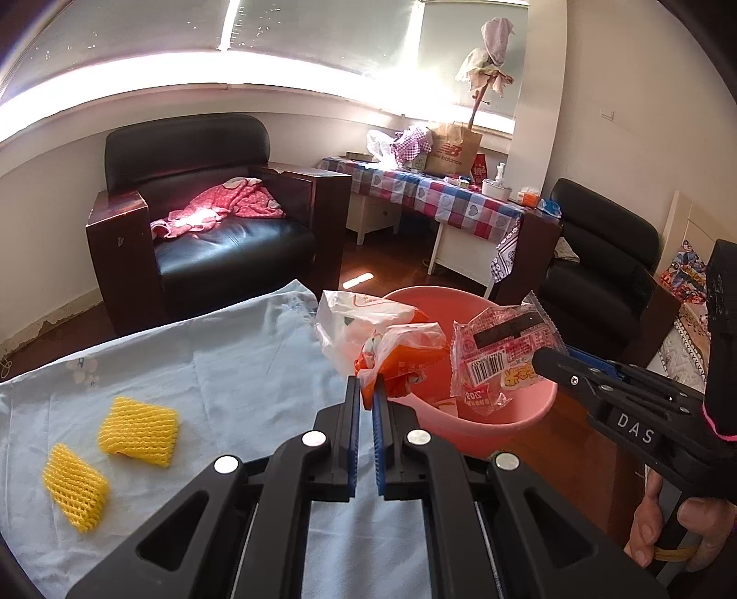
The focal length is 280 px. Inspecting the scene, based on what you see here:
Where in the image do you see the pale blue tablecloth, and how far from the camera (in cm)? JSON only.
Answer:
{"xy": [221, 368], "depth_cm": 26.0}

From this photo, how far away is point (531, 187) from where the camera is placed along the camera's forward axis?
4.761 ft

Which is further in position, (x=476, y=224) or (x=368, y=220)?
(x=368, y=220)

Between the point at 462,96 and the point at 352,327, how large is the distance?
226.1 cm

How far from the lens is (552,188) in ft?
4.478

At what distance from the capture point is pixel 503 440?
0.212 m

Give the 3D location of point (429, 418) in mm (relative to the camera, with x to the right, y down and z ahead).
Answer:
(50, 83, 208)

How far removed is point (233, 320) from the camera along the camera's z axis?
0.306m

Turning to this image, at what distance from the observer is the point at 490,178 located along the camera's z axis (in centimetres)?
175.4

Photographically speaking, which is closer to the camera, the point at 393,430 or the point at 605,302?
the point at 393,430

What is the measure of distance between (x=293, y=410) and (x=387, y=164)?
1739mm

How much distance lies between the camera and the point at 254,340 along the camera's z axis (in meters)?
0.300

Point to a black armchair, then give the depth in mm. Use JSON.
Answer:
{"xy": [207, 221], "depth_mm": 870}

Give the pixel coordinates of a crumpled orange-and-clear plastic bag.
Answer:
[382, 346]

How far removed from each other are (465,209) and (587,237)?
0.775 metres

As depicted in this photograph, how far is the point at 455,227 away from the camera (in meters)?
1.394

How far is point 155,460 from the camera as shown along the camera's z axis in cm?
15.8

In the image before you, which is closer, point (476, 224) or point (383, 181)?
point (476, 224)

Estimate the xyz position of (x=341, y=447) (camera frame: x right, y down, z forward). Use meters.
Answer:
(-0.007, 0.038, 0.073)

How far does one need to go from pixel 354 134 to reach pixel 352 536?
2166 millimetres

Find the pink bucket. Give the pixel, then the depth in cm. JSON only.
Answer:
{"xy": [529, 406], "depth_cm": 27.2}

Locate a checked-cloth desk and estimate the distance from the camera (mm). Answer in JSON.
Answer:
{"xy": [438, 194], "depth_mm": 1334}
